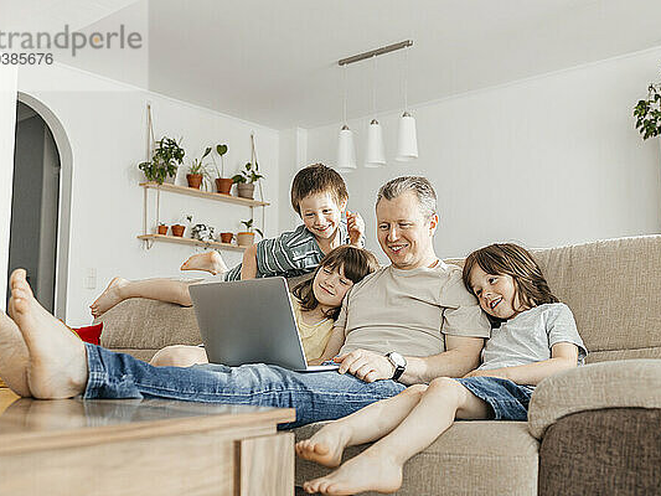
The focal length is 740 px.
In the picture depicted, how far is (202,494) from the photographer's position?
97 centimetres

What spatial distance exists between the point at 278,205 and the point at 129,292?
3507 mm

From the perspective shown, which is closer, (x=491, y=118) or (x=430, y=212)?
(x=430, y=212)

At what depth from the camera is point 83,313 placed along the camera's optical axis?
16.3ft

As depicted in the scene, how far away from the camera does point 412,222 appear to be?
2067 mm

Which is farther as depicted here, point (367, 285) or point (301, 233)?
point (301, 233)

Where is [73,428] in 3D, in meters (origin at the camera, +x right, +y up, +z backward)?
(-0.30, -0.21, -0.87)

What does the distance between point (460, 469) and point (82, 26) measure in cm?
338

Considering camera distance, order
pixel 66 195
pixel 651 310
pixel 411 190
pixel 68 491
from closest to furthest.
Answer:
pixel 68 491
pixel 651 310
pixel 411 190
pixel 66 195

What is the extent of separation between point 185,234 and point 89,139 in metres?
1.01

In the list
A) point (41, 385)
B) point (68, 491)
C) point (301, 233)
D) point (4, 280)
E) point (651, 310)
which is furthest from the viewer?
point (4, 280)

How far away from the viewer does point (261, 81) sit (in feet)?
17.2

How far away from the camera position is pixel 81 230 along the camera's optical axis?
16.4 feet

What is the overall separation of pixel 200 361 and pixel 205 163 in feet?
12.8

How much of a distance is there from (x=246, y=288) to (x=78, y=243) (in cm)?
353

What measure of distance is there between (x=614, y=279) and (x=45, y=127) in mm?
4490

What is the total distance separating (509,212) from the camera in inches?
206

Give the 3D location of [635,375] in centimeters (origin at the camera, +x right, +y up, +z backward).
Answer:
(51, -21, -124)

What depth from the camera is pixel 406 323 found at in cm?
201

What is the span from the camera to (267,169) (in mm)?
6405

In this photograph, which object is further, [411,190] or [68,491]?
[411,190]

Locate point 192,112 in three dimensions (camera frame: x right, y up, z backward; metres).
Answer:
(-1.07, 1.06, -5.79)

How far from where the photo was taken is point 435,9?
407cm
